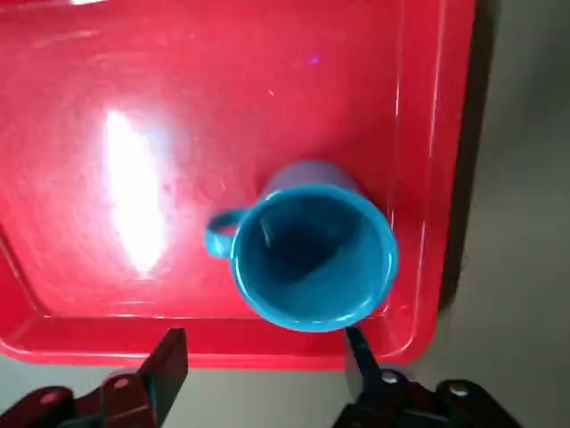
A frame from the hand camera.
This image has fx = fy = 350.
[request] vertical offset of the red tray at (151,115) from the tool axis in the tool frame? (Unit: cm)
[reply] 10.8 cm up.
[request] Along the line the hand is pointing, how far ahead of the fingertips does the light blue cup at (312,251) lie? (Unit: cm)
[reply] 7.6 cm.
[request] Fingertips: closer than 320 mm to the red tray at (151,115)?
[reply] Yes.
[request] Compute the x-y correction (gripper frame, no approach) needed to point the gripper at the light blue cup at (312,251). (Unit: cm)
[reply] 2.5 cm right, 2.2 cm up.
